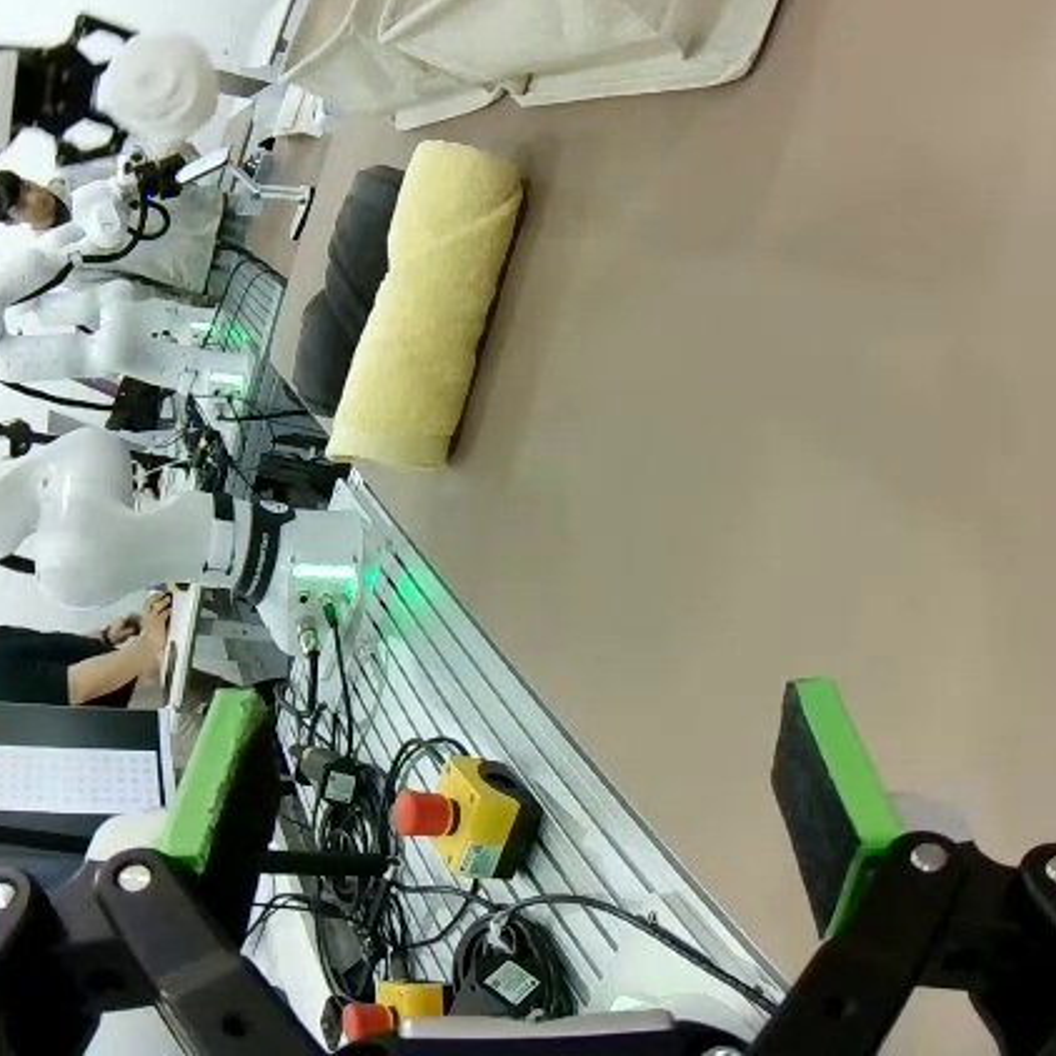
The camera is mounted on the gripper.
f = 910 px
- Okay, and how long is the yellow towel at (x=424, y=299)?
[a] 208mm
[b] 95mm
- [a]
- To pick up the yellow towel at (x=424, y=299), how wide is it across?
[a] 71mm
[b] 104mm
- [a]
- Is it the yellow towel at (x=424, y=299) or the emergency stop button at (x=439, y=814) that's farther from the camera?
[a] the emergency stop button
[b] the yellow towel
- [a]
